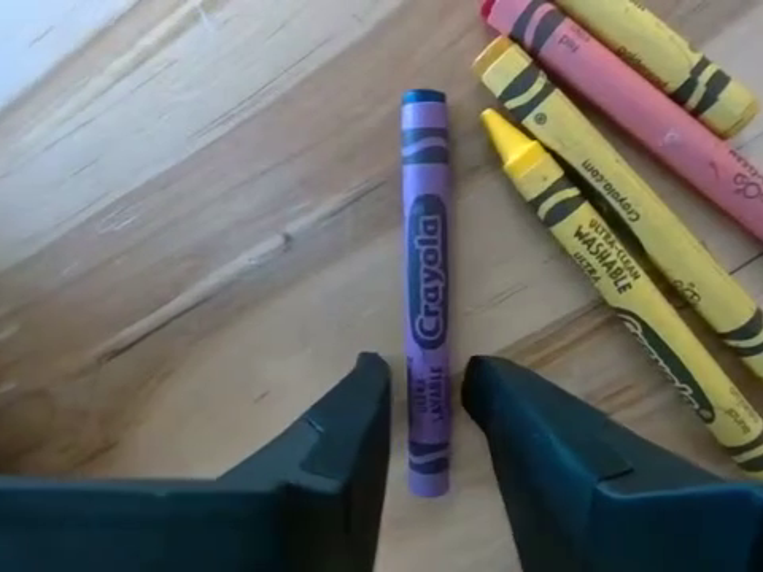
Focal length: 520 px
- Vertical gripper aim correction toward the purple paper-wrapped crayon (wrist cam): up
